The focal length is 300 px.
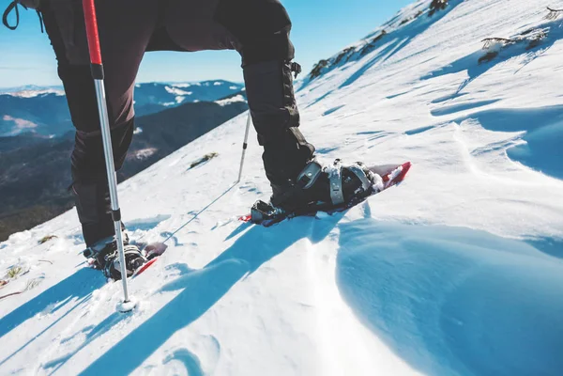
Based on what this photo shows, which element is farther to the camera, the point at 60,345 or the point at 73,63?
the point at 73,63

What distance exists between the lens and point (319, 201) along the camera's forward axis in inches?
78.2

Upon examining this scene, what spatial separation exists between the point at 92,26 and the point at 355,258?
156 cm

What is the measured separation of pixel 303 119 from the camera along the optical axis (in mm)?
6020

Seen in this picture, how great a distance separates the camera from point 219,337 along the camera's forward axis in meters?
1.12

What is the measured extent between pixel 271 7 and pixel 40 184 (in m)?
89.0

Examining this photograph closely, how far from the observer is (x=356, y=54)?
1147 cm

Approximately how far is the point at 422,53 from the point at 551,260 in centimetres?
636

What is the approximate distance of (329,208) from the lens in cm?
193

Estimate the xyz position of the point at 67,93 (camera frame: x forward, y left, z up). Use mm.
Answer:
(1701, 1207, 531)

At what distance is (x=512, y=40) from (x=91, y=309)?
5.13 meters

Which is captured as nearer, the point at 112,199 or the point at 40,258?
the point at 112,199

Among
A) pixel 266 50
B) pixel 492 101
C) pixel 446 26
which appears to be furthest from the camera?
pixel 446 26

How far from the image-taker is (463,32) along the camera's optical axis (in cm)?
588

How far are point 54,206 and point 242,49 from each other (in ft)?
229

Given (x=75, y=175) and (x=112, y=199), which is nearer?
(x=112, y=199)

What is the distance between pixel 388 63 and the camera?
282 inches

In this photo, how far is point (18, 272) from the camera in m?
2.72

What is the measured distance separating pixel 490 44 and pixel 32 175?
9365 cm

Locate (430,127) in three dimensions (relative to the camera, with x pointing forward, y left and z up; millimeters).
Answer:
(2715, -1336, 544)

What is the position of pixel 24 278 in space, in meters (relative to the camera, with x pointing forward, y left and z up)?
(2.42, 2.06, -0.73)

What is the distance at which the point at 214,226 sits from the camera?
237 cm

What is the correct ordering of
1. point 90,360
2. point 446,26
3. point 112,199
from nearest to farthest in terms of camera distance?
point 90,360 < point 112,199 < point 446,26
